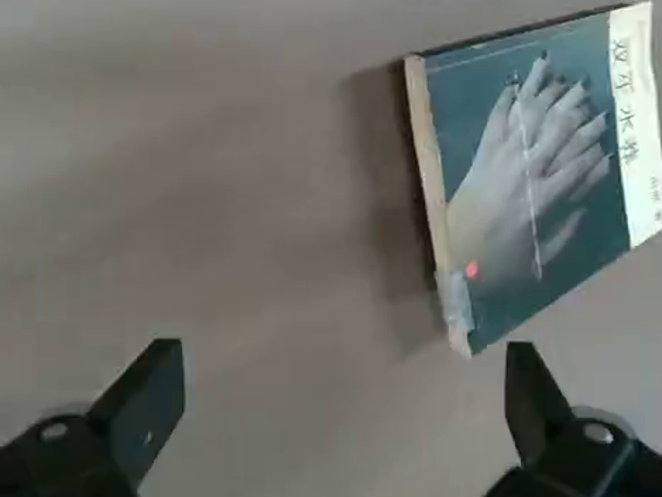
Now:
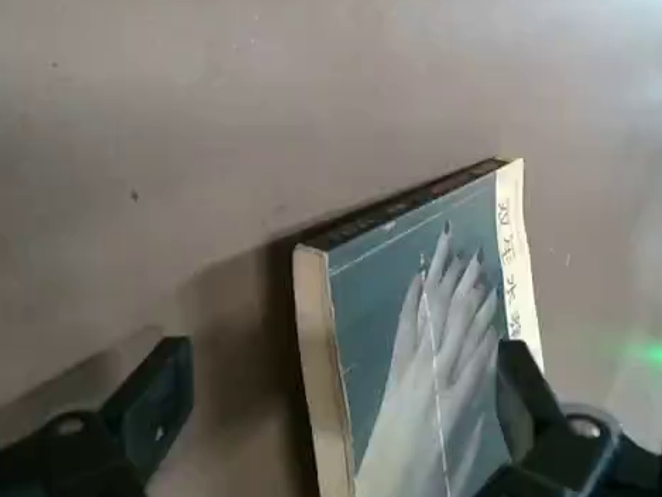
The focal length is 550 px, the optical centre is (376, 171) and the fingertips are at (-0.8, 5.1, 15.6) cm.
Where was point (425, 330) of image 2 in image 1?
[516, 128]
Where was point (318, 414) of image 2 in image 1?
[422, 156]
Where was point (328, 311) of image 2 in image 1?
[426, 96]
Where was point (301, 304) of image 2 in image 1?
[410, 92]
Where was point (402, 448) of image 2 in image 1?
[490, 204]
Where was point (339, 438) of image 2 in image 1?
[435, 174]
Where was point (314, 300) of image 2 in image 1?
[417, 89]
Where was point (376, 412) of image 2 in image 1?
[465, 172]
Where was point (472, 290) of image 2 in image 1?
[574, 109]
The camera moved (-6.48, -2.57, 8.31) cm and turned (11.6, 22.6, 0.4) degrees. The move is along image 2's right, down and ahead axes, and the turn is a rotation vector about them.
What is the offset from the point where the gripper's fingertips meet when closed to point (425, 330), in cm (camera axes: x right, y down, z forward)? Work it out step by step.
In image 1: (516, 128)
Lens distortion: small
With the camera's turn undone = (516, 128) rotated by (-11.6, -22.6, -0.4) degrees = (295, 241)
Disparity in x = 295 - 425 = -130 px
Pixels from centre = 295 - 376 = -81 px
Depth = (focal length × move right - pixels from centre × move ahead) / disparity = (550 × (-6.48) - (-81) × 8.31) / (-130) = (-3564 - (-673.11)) / (-130) = -2890.89 / (-130) = 22.2 cm
Right of the camera = (x - centre x) × depth / focal length = (425 - 376) × 22.2 / 550 = 2.0 cm
Down from the camera = (y - centre y) × depth / focal length = (330 - 171) × 22.2 / 550 = 6.4 cm
From the fingertips = (right, down, depth) - fingertips = (2.0, 6.4, 22.2) - (-0.8, 5.1, 15.6) = (2.8, 1.3, 6.6) cm
Would the fingertips close on that exact spot? no
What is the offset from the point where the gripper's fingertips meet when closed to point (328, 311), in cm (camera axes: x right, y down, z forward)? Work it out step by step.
In image 1: (426, 96)
Lens distortion: small
With the camera's turn undone = (426, 96) rotated by (-11.6, -22.6, -0.4) degrees = (203, 209)
Disparity in x = 203 - 328 = -125 px
Pixels from centre = 203 - 376 = -173 px
Depth = (focal length × move right - pixels from centre × move ahead) / disparity = (550 × (-6.48) - (-173) × 8.31) / (-125) = (-3564 - (-1437.63)) / (-125) = -2126.37 / (-125) = 17.0 cm
Right of the camera = (x - centre x) × depth / focal length = (328 - 376) × 17.0 / 550 = -1.5 cm
Down from the camera = (y - centre y) × depth / focal length = (311 - 171) × 17.0 / 550 = 4.3 cm
From the fingertips = (right, down, depth) - fingertips = (-1.5, 4.3, 17.0) - (-0.8, 5.1, 15.6) = (-0.7, -0.8, 1.4) cm
Would the fingertips close on that exact spot? maybe
